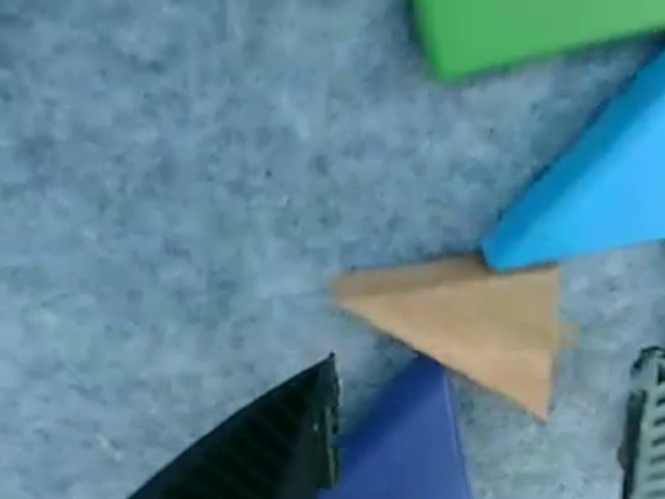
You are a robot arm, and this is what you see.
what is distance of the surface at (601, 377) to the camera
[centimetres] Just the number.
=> 14
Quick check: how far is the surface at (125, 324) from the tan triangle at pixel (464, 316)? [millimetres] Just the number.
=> 53
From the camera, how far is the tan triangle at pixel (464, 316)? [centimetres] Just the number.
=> 12
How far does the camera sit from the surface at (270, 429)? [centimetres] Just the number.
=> 11
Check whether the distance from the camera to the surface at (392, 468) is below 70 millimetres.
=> No.
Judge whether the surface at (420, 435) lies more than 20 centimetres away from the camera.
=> No.
